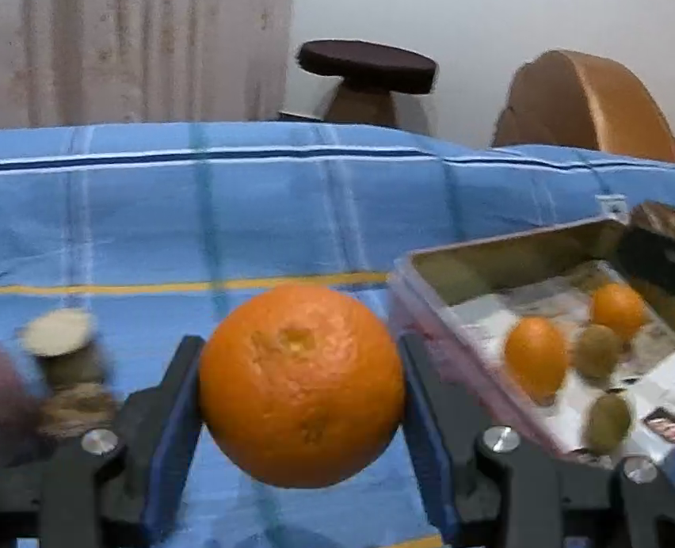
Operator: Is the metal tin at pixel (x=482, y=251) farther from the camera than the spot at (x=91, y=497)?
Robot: yes
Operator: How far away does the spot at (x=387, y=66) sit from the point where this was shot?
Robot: 179.4 cm
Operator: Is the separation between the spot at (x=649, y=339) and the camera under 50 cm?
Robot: yes
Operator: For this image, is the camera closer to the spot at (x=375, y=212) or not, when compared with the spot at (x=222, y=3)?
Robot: yes
